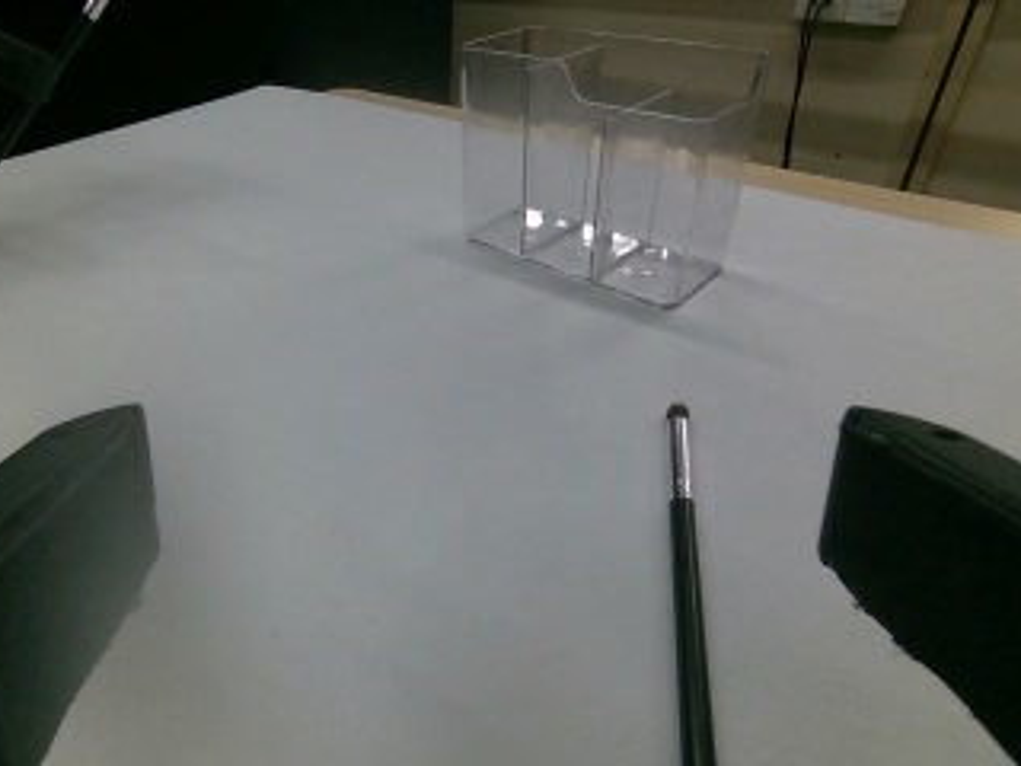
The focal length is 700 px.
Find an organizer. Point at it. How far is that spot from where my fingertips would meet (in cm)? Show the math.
Where the fingertips would meet: pixel (478, 422), depth: about 11.2 cm
Organizer: pixel (611, 161), depth: about 29.8 cm
Forward = object depth - fingertip depth = 29.8 - 11.2 = 18.6 cm
Right of the fingertips: about 7.2 cm
Down from the fingertips: about -10.2 cm
Total distance = sqrt(forward^2 + right^2 + down^2) = sqrt(18.6^2 + 7.2^2 + (-10.2)^2) = 22.4 cm
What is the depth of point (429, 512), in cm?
22.5
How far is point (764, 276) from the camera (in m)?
0.337
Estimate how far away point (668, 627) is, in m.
0.186
